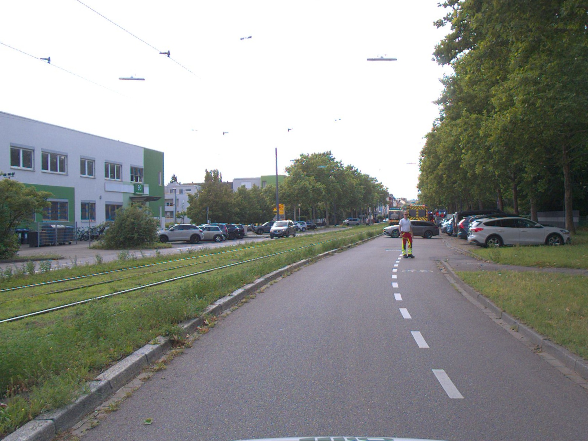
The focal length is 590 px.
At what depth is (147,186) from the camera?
66081 millimetres

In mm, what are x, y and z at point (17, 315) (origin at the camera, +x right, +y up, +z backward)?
(-4650, -1527, -10165)

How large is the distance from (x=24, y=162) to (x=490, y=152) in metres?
36.9

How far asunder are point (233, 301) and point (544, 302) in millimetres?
5224

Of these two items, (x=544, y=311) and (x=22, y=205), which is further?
(x=22, y=205)

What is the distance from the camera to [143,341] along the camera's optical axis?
6835 mm

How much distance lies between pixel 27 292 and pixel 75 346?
321 inches

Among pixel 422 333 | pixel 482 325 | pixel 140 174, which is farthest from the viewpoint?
pixel 140 174

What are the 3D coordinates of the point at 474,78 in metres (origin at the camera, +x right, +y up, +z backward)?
(4.45, 3.34, -14.48)

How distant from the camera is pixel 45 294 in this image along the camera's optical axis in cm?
1255

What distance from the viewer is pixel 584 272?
12.9 metres

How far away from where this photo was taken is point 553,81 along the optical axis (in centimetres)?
2582

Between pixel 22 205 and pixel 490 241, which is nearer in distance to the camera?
pixel 490 241

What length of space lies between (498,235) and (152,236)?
23.5 meters

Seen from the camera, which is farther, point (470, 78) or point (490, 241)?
point (490, 241)

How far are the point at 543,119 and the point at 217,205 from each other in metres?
53.5

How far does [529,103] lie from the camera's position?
25200 millimetres

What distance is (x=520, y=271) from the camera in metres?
14.1

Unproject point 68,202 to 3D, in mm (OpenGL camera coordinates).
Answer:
(-19293, 1488, -51482)

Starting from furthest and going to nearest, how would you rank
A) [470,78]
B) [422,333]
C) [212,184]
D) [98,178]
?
[212,184], [98,178], [470,78], [422,333]

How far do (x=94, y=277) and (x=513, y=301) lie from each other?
39.6 feet

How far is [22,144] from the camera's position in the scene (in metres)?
45.7

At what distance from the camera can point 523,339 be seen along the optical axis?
7406mm
